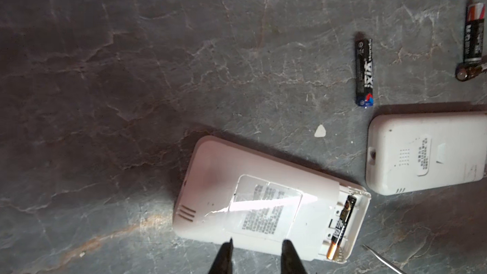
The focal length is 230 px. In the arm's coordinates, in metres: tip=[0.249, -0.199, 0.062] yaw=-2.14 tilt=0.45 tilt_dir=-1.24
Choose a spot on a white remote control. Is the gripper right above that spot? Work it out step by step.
White remote control: pixel (251, 203)
Where the gripper would land: (235, 211)
Offset right in the image ≈ 0.010 m
Offset up in the image ≈ 0.004 m
Image right, in the arm's axes = (cos(yaw), sin(yaw)) = (cos(-2.14), sin(-2.14)) = (-0.539, -0.842)
Image up, in the arm's axes = (-sin(yaw), cos(yaw)) = (0.842, -0.539)
Move = offset right × image right + offset up × image up = 0.010 × (-0.539, -0.842) + 0.004 × (0.842, -0.539) = (-0.002, -0.011) m
Goal = tip + move = (0.249, -0.199) + (-0.002, -0.011) = (0.247, -0.210) m
Length of the move = √((-0.002)² + (-0.011)²) = 0.011 m
Lined up (within 0.02 m)? 0.011 < 0.02, so yes
